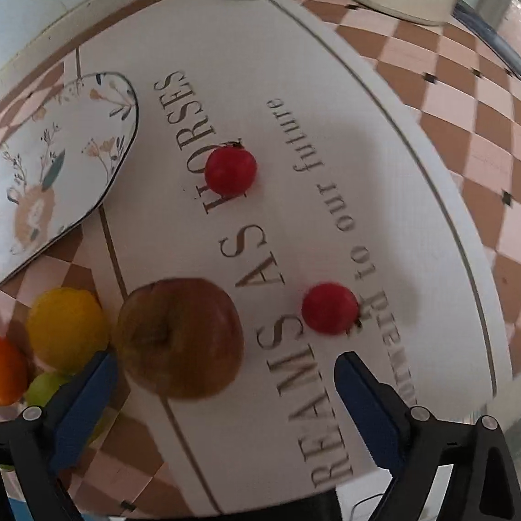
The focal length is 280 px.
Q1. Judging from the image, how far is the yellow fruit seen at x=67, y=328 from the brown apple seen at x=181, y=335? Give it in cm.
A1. Roughly 8.0 centimeters.

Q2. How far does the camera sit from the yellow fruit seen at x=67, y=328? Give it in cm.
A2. Roughly 14.8 centimeters from the viewpoint.

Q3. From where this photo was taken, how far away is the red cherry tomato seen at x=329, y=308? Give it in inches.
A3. About 5.4 inches.

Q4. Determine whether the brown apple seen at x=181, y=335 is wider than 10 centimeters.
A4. No.

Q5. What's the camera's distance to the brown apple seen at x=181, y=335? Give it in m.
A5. I'd say 0.121 meters.

